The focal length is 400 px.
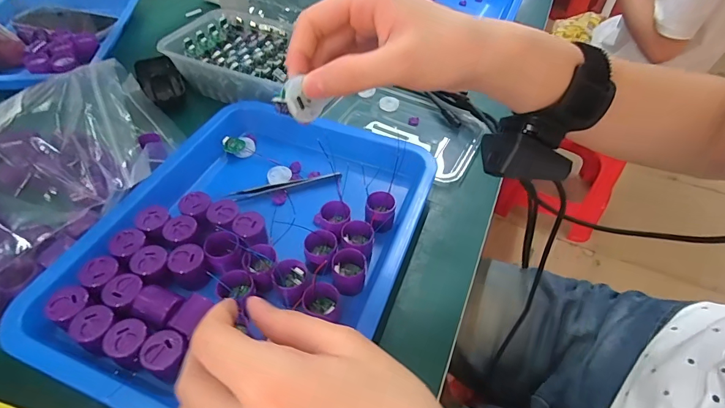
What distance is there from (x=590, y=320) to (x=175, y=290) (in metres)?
0.430

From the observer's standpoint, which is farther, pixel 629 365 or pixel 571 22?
pixel 571 22

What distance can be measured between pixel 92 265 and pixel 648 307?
0.542m

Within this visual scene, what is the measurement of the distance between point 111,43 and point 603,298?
762mm

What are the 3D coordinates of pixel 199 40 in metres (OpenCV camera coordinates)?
(-0.214, -0.214, 0.524)

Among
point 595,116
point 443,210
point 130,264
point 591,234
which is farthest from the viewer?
point 591,234

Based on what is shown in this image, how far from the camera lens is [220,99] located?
0.535 metres

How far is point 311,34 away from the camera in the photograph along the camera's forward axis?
22.9cm

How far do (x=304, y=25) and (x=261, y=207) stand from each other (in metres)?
0.223

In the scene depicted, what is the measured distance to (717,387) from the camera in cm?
29.5

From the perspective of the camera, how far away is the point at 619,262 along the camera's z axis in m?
1.344

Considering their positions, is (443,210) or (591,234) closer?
(443,210)

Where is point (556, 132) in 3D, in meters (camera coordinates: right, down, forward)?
(0.133, -0.049, 0.274)

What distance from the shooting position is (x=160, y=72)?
54.9cm

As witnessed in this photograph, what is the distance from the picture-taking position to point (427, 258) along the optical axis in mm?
382

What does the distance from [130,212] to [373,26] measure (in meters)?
0.278

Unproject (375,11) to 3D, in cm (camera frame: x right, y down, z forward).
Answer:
(0.7, -10.6, 22.1)

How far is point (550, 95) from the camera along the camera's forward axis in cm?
25.8

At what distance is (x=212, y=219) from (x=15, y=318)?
6.02 inches

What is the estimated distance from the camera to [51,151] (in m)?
0.339

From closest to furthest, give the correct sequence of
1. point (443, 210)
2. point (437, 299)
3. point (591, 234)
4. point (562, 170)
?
point (562, 170)
point (437, 299)
point (443, 210)
point (591, 234)

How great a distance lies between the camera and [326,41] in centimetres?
24.0

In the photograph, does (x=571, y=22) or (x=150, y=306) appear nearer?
(x=150, y=306)
